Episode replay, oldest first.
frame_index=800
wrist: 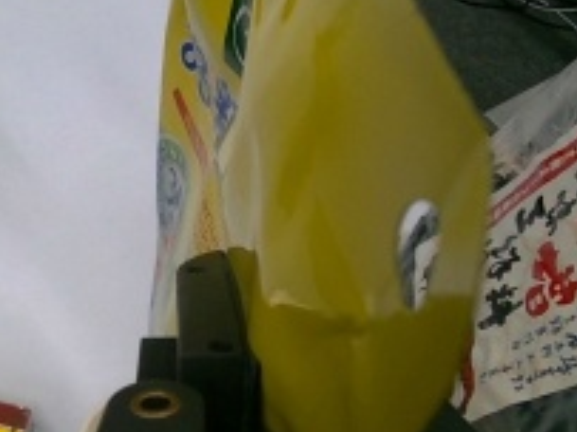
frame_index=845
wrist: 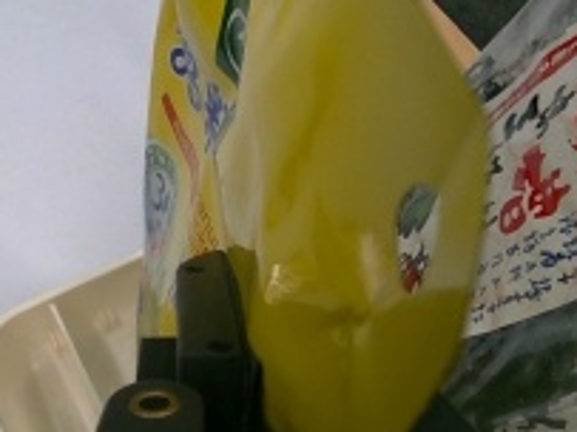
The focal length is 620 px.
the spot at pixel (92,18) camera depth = 0.392 metres
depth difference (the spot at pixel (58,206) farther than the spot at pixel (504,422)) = 0.156 metres
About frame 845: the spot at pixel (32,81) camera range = 0.355 metres
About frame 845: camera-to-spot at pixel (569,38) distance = 0.211 metres
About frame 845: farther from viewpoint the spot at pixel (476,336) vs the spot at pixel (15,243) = The spot at pixel (15,243)
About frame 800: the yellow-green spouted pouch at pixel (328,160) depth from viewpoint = 0.070 metres
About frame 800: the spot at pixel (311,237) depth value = 0.073 metres
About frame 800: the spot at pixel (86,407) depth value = 0.315 metres
